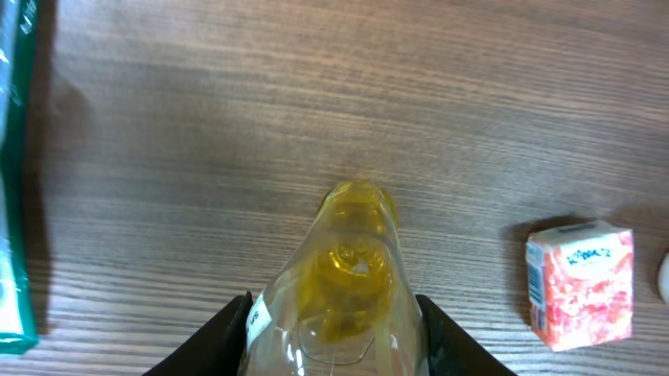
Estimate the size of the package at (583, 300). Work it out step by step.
Real size ≈ 7.7 cm
Opposite edges: (577, 224), (587, 345)
Size in the image = sqrt((587 - 577)^2 + (345 - 224)^2) = 121 px
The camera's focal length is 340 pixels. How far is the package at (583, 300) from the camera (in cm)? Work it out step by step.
Distance from the camera = focal length * real size / size in the image = 340 * 7.7 / 121 = 21.6 cm
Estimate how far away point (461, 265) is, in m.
0.225
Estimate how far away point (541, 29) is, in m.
0.199
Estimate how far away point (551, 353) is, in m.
0.244
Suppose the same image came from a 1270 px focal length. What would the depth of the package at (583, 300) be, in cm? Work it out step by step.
Distance from the camera = focal length * real size / size in the image = 1270 * 7.7 / 121 = 80.8 cm
